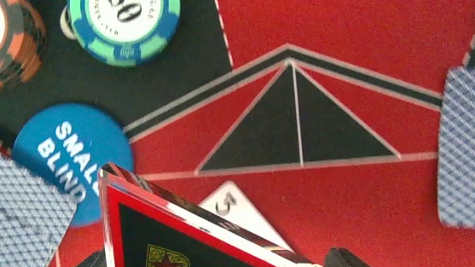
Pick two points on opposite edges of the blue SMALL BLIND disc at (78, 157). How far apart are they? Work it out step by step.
True size ≈ 3.5 cm
Opposite edges: (50, 182), (116, 124)
Size in pixels = sqrt((116 - 50)^2 + (182 - 124)^2) = 88 px
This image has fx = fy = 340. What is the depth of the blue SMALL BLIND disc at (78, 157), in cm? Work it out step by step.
Depth = focal length * true size / size in pixels = 340 * 3.5 / 88 = 13.5 cm
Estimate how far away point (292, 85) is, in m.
0.134
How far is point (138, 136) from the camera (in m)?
0.135
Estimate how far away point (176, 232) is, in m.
0.080
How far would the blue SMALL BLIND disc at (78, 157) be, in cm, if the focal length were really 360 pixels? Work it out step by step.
Depth = focal length * true size / size in pixels = 360 * 3.5 / 88 = 14.3 cm
